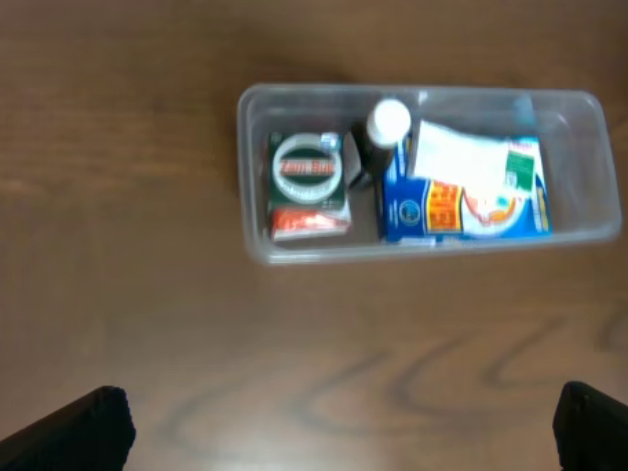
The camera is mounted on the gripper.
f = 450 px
the white cap width ... 3 cm.
sensor-to-white cap distance ... 34 cm.
